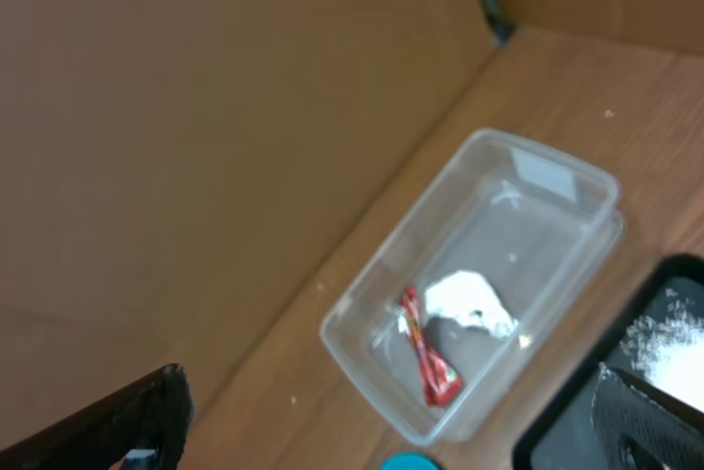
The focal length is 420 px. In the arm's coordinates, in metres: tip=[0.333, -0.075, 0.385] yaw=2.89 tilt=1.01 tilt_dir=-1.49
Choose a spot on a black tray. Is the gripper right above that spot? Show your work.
Black tray: pixel (552, 432)
Going straight down, the gripper lands at: (584, 447)
Error right in the picture ≈ -0.028 m
Error up in the picture ≈ 0.013 m
Picture right, in the arm's axes = (cos(yaw), sin(yaw)) = (cos(2.89), sin(2.89)) = (-0.969, 0.249)
Picture up, in the arm's axes = (-sin(yaw), cos(yaw)) = (-0.249, -0.969)
Move = error right · picture right + error up · picture up = -0.028 · (-0.969, 0.249) + 0.013 · (-0.249, -0.969) = (0.024, -0.020) m
New position = tip + move = (0.333, -0.075) + (0.024, -0.020) = (0.357, -0.095) m
Distance to move = √(0.024² + (-0.020)²) = 0.031 m
Lined up (within 0.02 m)? 0.031 ≥ 0.02, so no
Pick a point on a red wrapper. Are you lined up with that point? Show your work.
Red wrapper: pixel (438, 376)
Going straight down, the gripper lands at: (584, 447)
Error right in the picture ≈ -0.140 m
Error up in the picture ≈ 0.074 m
Picture right, in the arm's axes = (cos(yaw), sin(yaw)) = (cos(2.89), sin(2.89)) = (-0.969, 0.249)
Picture up, in the arm's axes = (-sin(yaw), cos(yaw)) = (-0.249, -0.969)
Move = error right · picture right + error up · picture up = -0.140 · (-0.969, 0.249) + 0.074 · (-0.249, -0.969) = (0.117, -0.107) m
New position = tip + move = (0.333, -0.075) + (0.117, -0.107) = (0.450, -0.182) m
Distance to move = √(0.117² + (-0.107)²) = 0.159 m
Lined up (within 0.02 m)? 0.159 ≥ 0.02, so no
